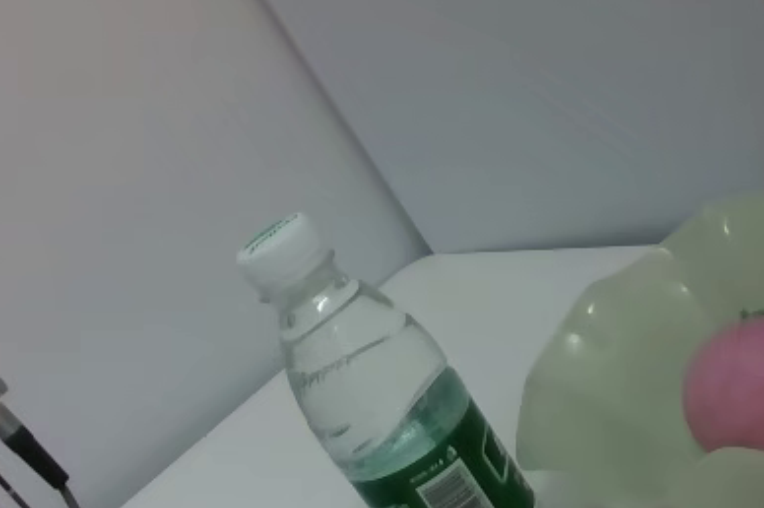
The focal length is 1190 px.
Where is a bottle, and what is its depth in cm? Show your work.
Pixel: (388, 410)
Edges: (332, 458), (457, 375)
Apparent size = √((457 − 332)² + (458 − 375)²) = 150 px
Actual size ≈ 5.7 cm
Depth = focal length × actual size ÷ apparent size = 1190 × 5.7 ÷ 150 = 45.2 cm
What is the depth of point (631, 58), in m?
0.632
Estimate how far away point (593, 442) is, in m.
0.484
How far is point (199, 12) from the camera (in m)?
0.840
